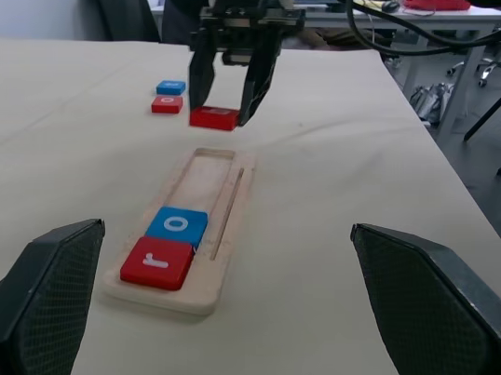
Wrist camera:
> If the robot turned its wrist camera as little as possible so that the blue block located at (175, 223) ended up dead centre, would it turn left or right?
Left.
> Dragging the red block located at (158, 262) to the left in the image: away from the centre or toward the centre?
Away from the centre.
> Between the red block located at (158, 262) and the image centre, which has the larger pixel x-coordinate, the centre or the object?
The centre.
